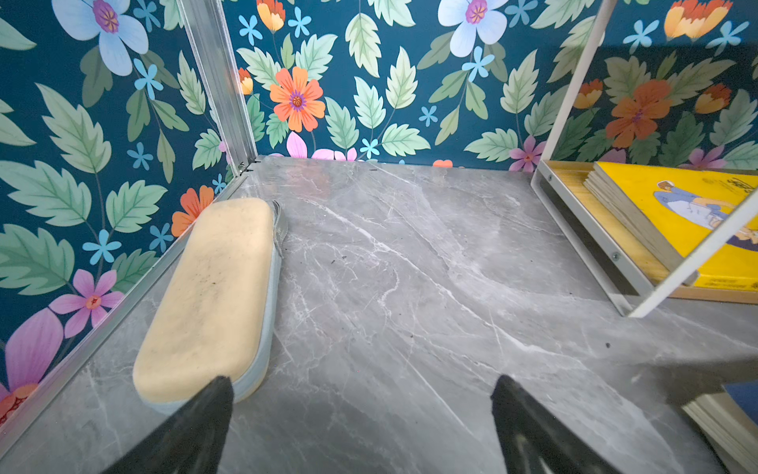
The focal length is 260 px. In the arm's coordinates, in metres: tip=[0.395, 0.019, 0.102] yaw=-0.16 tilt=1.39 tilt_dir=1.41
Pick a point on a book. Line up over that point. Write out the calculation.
Book: at (669, 204)
Where the gripper would land: (360, 472)
Error right in the image ~ 0.282 m
Error up in the image ~ 0.162 m
Image right, in the arm's axes = (cos(yaw), sin(yaw)) = (cos(-0.16), sin(-0.16)) = (0.987, -0.159)
Image up, in the arm's axes = (-sin(yaw), cos(yaw)) = (0.159, 0.987)
Move = error right * image right + error up * image up = 0.282 * (0.987, -0.159) + 0.162 * (0.159, 0.987) = (0.304, 0.115) m
Target = tip + move = (0.395, 0.019) + (0.304, 0.115) = (0.699, 0.134) m
Distance to move = sqrt(0.304**2 + 0.115**2) = 0.325 m
Already lined up (within 0.02 m)? 0.325 >= 0.02, so no
